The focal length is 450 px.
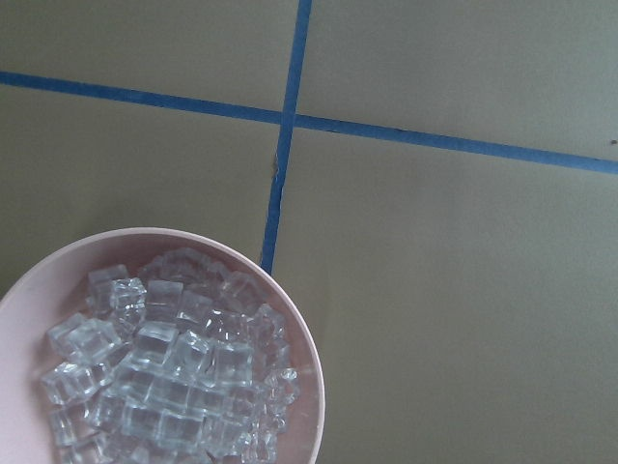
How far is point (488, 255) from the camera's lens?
0.356 metres

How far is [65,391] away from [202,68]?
25.3 centimetres

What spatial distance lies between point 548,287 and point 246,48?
1.006 feet

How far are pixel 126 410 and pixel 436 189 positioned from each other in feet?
0.901

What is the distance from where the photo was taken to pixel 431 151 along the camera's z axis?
356 mm

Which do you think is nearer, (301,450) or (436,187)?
(301,450)

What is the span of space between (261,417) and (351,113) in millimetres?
234

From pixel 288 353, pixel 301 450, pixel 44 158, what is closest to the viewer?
pixel 301 450

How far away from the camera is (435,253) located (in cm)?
35.5

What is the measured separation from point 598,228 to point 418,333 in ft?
0.551

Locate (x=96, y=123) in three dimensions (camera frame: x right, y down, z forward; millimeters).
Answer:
(-168, -84, 350)

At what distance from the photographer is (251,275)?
0.290 m

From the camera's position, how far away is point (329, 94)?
0.354 m

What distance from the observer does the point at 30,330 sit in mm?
282

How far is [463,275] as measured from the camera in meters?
0.356

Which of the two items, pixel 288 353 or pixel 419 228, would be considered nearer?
pixel 288 353

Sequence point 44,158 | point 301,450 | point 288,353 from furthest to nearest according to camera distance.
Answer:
point 44,158, point 288,353, point 301,450

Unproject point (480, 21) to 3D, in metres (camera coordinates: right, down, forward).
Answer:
(0.136, -0.167, 0.357)

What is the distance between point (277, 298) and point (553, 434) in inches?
10.15

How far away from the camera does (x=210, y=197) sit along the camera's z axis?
1.152ft

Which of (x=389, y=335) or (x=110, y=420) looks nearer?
(x=110, y=420)

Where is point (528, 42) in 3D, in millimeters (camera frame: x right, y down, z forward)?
(176, -151, 358)

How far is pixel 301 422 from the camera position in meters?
0.286
